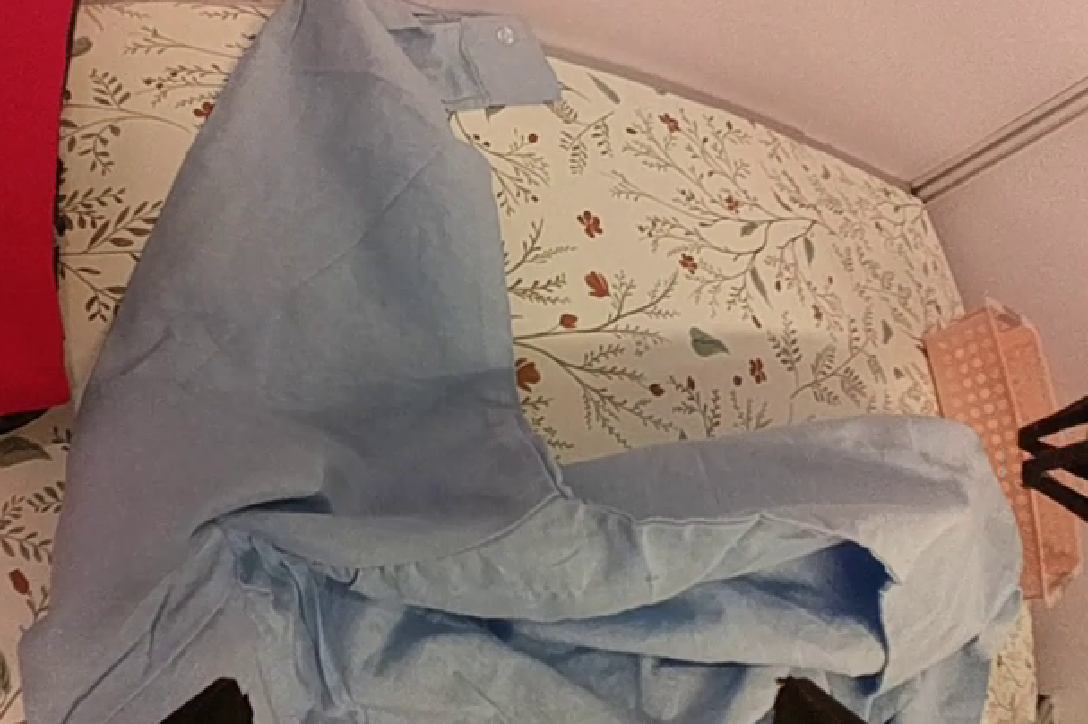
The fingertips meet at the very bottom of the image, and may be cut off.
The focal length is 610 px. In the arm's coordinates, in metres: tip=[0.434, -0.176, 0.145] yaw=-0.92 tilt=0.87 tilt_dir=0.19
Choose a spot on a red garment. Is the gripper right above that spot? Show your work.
Red garment: pixel (18, 379)
Spot straight below the gripper: (349, 655)
Offset right in the picture: about -0.119 m
Offset up in the picture: about 0.074 m
Picture right, in the arm's axes = (cos(yaw), sin(yaw)) = (cos(-0.92), sin(-0.92)) = (0.606, -0.796)
Picture up, in the arm's axes = (-sin(yaw), cos(yaw)) = (0.796, 0.606)
Move = offset right * picture right + offset up * picture up = -0.119 * (0.606, -0.796) + 0.074 * (0.796, 0.606) = (-0.013, 0.140) m
Target = tip + move = (0.434, -0.176) + (-0.013, 0.140) = (0.421, -0.036) m
Length of the move = sqrt((-0.013)^2 + 0.140^2) = 0.141 m
Lined up (within 0.02 m)? 0.141 >= 0.02, so no
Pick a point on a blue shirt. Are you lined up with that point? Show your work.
Blue shirt: pixel (492, 647)
Spot straight below the gripper: (349, 655)
Offset right in the picture: about 0.052 m
Offset up in the picture: about 0.003 m
Picture right, in the arm's axes = (cos(yaw), sin(yaw)) = (cos(-0.92), sin(-0.92)) = (0.606, -0.796)
Picture up, in the arm's axes = (-sin(yaw), cos(yaw)) = (0.796, 0.606)
Move = offset right * picture right + offset up * picture up = 0.052 * (0.606, -0.796) + 0.003 * (0.796, 0.606) = (0.034, -0.040) m
Target = tip + move = (0.434, -0.176) + (0.034, -0.040) = (0.468, -0.216) m
Length of the move = sqrt(0.034^2 + (-0.040)^2) = 0.052 m
Lined up (within 0.02 m)? 0.052 >= 0.02, so no
